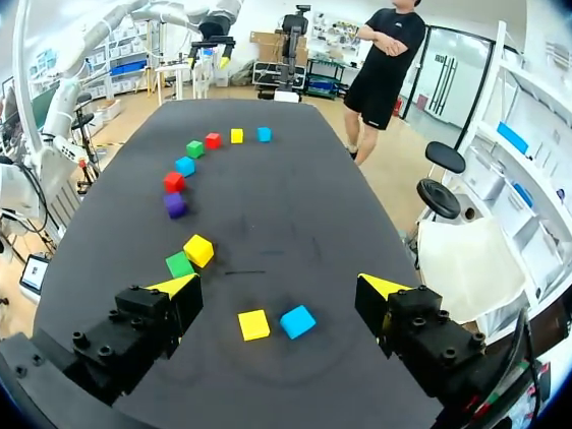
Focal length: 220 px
Q1. Estimate the distance between the camera and the yellow cube @ (254, 323). Use a full sentence.
A1. The camera sees the yellow cube @ (254, 323) at a depth of 0.223 m.

Q2. Estimate the distance between the camera and the spot at (312, 184). Use a full sentence.
A2. The camera sees the spot at (312, 184) at a depth of 0.465 m.

Q3. Estimate the distance between the camera and the spot at (244, 259). Use a full sentence.
A3. The camera sees the spot at (244, 259) at a depth of 0.314 m.

Q4. Estimate the distance between the camera and the spot at (300, 61). Use a full sentence.
A4. The camera sees the spot at (300, 61) at a depth of 3.085 m.

Q5. Estimate the distance between the camera and the spot at (325, 103). Use a full sentence.
A5. The camera sees the spot at (325, 103) at a depth of 3.465 m.

Q6. Estimate the distance between the camera and the blue cube @ (297, 321). Use a full sentence.
A6. The camera sees the blue cube @ (297, 321) at a depth of 0.232 m.

